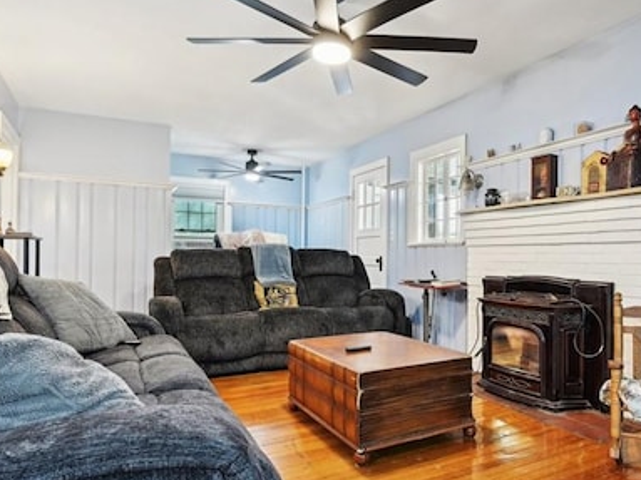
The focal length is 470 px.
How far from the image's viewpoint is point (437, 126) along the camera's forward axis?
4.84 m

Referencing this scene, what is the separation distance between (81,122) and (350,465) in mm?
4989

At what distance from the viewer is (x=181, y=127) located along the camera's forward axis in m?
6.02

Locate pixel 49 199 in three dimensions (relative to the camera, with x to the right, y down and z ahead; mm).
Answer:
(-2879, -420, 5438)

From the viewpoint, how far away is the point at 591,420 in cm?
266

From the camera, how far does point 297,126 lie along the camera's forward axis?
5.72 metres

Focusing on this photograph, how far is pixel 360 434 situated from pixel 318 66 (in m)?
2.89

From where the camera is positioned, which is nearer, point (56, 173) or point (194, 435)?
point (194, 435)

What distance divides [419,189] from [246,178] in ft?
10.4

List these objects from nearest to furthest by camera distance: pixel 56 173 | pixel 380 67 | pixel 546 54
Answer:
1. pixel 380 67
2. pixel 546 54
3. pixel 56 173

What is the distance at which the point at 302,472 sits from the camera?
2153 millimetres

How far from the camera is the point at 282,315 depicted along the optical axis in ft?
13.9

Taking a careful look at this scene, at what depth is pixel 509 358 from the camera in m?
3.22

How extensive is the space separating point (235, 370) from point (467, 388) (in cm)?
218

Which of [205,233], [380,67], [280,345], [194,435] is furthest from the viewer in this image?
[205,233]

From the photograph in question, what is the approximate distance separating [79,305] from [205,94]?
2779 millimetres

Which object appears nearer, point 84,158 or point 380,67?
point 380,67

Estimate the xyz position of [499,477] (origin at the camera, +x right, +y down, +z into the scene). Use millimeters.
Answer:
(805, 1066, 2017)

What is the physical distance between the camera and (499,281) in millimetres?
3542

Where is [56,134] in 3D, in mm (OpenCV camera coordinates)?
(-2840, -1135, 5525)

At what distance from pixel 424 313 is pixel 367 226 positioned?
1749 millimetres

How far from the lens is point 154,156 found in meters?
5.89

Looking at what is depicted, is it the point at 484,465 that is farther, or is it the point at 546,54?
the point at 546,54
